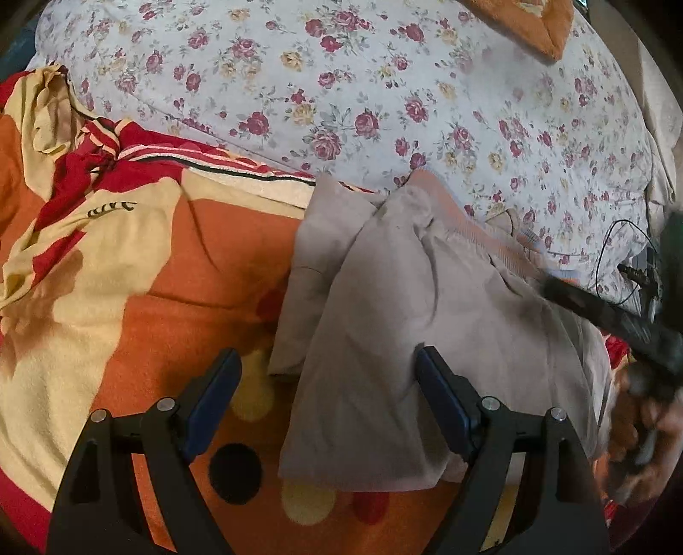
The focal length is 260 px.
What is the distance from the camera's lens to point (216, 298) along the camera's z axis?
140 millimetres

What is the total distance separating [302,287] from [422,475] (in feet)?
0.38

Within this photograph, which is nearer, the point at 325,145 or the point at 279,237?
the point at 279,237

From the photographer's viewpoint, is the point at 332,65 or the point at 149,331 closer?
the point at 149,331

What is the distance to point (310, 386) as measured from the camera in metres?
0.11

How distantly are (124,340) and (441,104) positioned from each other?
338 mm

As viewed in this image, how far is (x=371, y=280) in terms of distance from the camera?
0.416ft

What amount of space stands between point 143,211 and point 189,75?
164mm

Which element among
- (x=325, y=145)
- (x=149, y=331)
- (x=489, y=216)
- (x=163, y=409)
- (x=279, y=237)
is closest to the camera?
(x=163, y=409)

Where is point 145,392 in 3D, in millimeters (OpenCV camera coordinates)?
(-91, 57, 99)

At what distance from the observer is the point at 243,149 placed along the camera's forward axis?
0.23 m

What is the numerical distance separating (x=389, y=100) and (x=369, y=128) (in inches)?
1.50

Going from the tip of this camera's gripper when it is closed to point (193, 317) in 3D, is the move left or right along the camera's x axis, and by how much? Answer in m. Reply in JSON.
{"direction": "left", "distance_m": 0.071}

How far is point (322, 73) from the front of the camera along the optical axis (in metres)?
0.20

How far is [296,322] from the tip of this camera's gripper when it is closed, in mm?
20

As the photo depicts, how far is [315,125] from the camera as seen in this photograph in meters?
0.22

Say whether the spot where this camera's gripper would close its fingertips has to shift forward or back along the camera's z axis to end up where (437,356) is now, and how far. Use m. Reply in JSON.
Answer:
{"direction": "back", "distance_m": 0.037}

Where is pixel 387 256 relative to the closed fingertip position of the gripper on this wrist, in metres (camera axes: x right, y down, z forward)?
(0.032, -0.046, 0.006)

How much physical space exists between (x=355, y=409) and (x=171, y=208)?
0.588ft

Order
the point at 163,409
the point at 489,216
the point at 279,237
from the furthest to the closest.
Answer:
the point at 489,216
the point at 279,237
the point at 163,409

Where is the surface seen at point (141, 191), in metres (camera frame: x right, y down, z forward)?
(-0.155, -0.072, 0.169)

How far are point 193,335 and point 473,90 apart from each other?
36.0 cm

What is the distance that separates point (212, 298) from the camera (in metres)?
0.14

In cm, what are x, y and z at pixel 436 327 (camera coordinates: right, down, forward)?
(5.2, 2.3, 11.6)

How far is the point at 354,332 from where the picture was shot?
0.11m

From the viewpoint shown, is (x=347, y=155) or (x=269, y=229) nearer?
(x=269, y=229)

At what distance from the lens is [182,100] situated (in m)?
0.20
